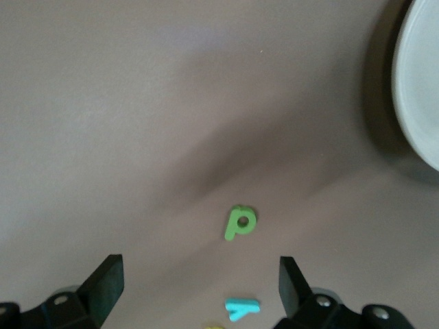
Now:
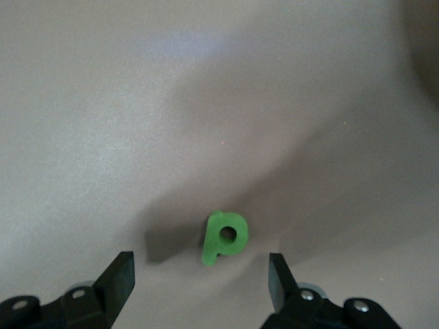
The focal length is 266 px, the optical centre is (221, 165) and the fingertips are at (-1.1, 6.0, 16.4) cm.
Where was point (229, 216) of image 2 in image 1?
[244, 209]
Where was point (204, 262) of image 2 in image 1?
[226, 238]
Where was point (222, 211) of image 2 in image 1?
[239, 206]
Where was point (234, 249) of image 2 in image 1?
[247, 230]
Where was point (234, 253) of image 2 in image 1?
[247, 232]
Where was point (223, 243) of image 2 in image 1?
[240, 226]
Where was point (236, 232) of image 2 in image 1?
[249, 220]
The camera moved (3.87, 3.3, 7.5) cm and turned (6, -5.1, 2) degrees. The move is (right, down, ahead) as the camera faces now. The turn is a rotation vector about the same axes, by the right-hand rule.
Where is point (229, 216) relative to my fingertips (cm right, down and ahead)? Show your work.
Same point in image 1: (244, 209)
Lens distortion: small
Corrected for the turn = (244, 209) rotated by (-6, 5.1, -2) degrees = (271, 238)
Disparity in x = 271 - 229 = 42 px
Pixels from centre = 271 - 221 = 50 px
Depth = (focal length * move right - pixels from centre * move ahead) / disparity = (266 * 3.87 - 50 * 7.5) / 42 = (1029.42 - 375) / 42 = 654.42 / 42 = 15.6 cm
Right of the camera = (x - centre x) * depth / focal length = (229 - 221) * 15.6 / 266 = 0.5 cm
Down from the camera = (y - centre y) * depth / focal length = (216 - 165) * 15.6 / 266 = 3.0 cm
Offset = (right, down, depth) - fingertips = (0.5, 3.0, 15.6) - (-1.1, 6.0, 16.4) = (1.6, -3.0, -0.8) cm
Between the fingers? no
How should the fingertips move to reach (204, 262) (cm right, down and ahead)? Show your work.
Same point in image 1: (226, 238)
Lens distortion: small
Corrected for the turn = (226, 238) rotated by (-6, 5.1, -2) degrees = (254, 269)
Disparity in x = 254 - 204 = 50 px
Pixels from centre = 254 - 221 = 33 px
Depth = (focal length * move right - pixels from centre * move ahead) / disparity = (266 * 3.87 - 33 * 7.5) / 50 = (1029.42 - 247.5) / 50 = 781.92 / 50 = 15.6 cm
Right of the camera = (x - centre x) * depth / focal length = (204 - 221) * 15.6 / 266 = -1.0 cm
Down from the camera = (y - centre y) * depth / focal length = (262 - 165) * 15.6 / 266 = 5.7 cm
Offset = (right, down, depth) - fingertips = (-1.0, 5.7, 15.6) - (-1.1, 6.0, 16.4) = (0.1, -0.3, -0.8) cm
Between the fingers? yes
